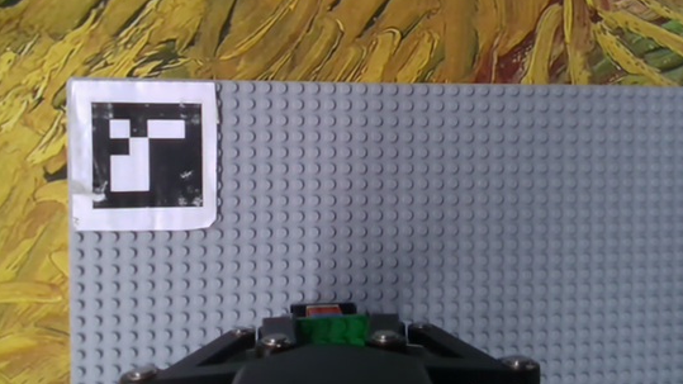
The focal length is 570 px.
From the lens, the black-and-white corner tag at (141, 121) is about 0.271 meters away.
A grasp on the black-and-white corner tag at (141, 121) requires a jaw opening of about 0.067 meters.
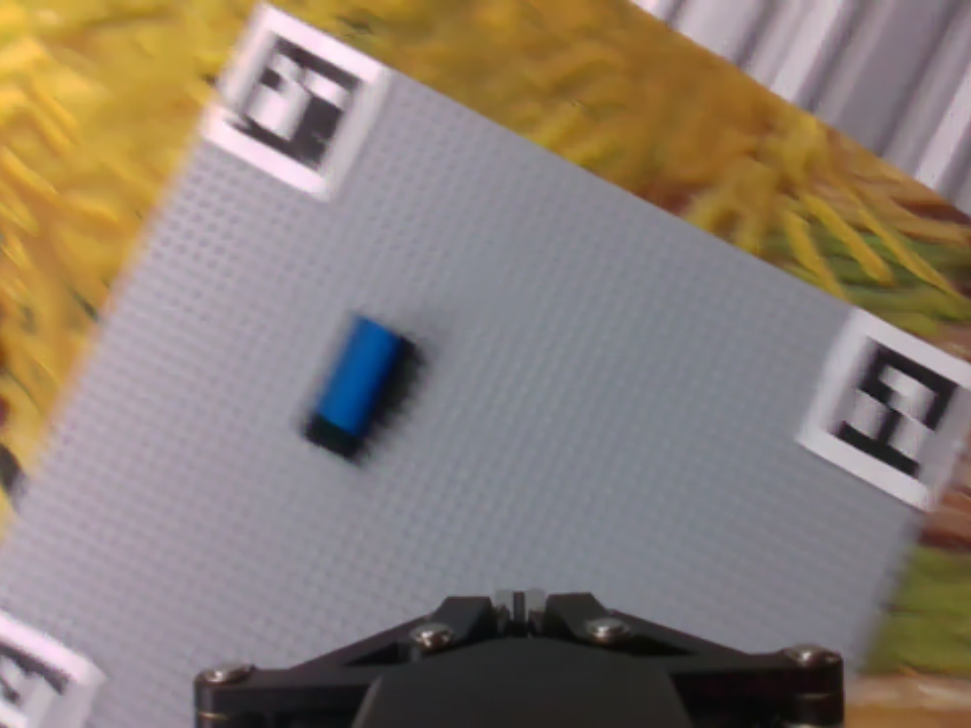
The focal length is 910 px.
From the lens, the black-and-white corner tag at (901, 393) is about 0.438 meters away.
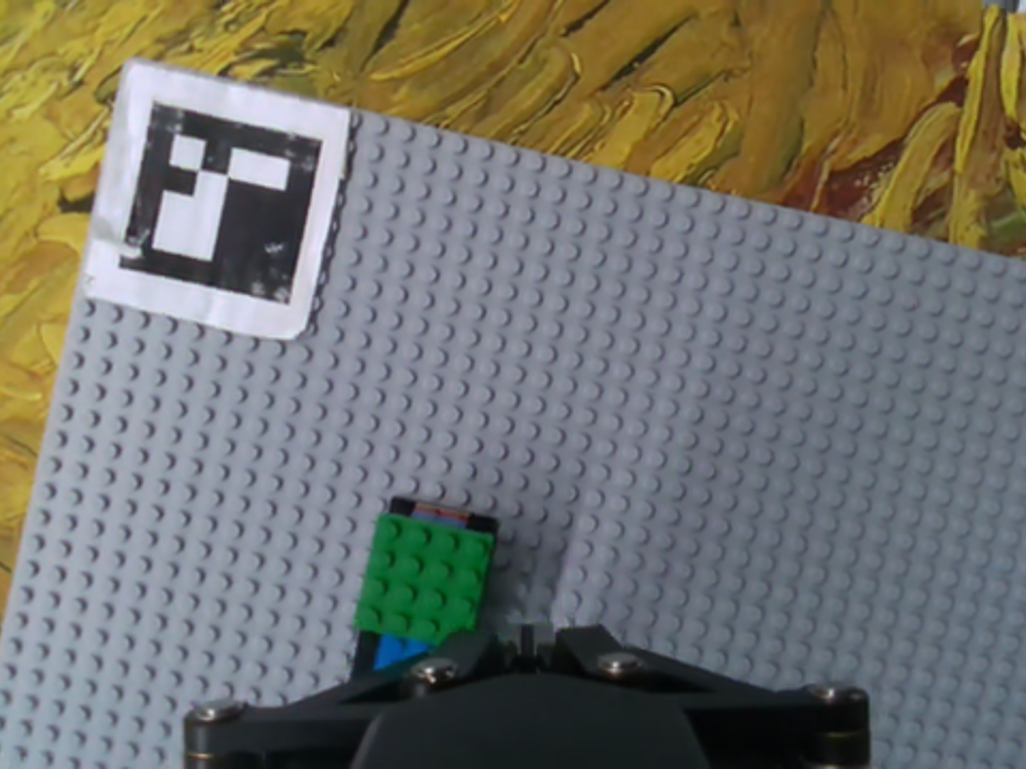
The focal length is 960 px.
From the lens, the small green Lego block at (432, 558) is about 0.264 meters away.
